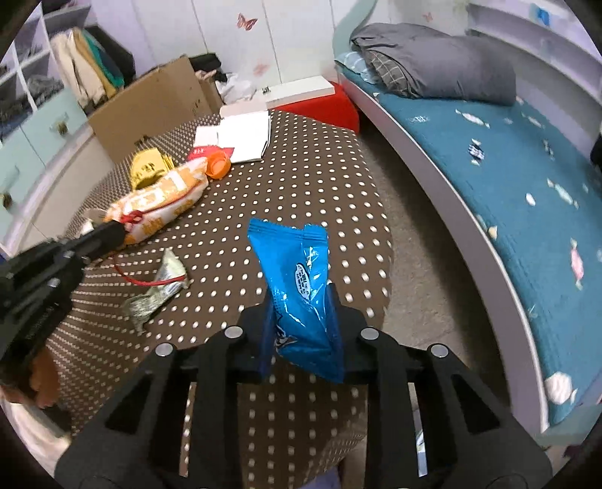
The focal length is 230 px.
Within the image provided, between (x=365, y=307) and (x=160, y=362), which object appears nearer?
(x=160, y=362)

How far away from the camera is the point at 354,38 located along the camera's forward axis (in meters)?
1.005

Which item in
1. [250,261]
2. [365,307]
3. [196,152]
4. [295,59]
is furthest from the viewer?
[295,59]

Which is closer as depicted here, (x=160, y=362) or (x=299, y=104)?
(x=160, y=362)

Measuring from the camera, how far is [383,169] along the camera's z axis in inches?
46.92

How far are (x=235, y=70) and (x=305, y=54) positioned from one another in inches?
17.91

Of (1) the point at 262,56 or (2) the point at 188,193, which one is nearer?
(2) the point at 188,193

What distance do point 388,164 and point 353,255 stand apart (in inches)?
47.78

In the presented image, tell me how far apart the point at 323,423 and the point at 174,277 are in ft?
0.472

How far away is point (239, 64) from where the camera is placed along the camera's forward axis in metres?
1.133

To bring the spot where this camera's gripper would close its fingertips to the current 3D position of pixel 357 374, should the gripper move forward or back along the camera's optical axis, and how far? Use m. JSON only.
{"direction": "back", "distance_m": 0.065}

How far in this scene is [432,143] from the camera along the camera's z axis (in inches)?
24.73

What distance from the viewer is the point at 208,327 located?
0.459 feet

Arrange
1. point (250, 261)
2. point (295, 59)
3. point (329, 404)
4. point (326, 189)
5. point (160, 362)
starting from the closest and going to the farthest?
point (160, 362)
point (329, 404)
point (250, 261)
point (326, 189)
point (295, 59)

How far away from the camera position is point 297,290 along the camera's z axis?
0.108 m

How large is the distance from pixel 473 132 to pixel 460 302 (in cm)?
65.3

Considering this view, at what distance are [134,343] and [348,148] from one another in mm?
269

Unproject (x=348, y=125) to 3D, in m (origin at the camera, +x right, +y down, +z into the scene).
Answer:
(0.266, -0.623, 1.250)

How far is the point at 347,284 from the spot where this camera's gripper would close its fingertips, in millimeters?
29

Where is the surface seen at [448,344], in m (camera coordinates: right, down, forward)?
(0.517, 0.402, 0.635)

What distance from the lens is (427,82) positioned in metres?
0.741

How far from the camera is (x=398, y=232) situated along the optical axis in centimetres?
95.0

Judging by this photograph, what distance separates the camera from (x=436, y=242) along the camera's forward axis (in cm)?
87.8

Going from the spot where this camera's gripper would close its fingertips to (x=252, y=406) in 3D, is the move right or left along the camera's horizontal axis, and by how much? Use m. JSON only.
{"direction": "left", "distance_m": 0.030}

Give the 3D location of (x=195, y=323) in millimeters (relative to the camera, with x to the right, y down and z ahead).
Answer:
(-76, 65, 143)

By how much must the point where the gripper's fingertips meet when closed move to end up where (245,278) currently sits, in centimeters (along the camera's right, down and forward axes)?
(-4.2, -0.3, 2.9)

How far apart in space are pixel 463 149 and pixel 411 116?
259 mm
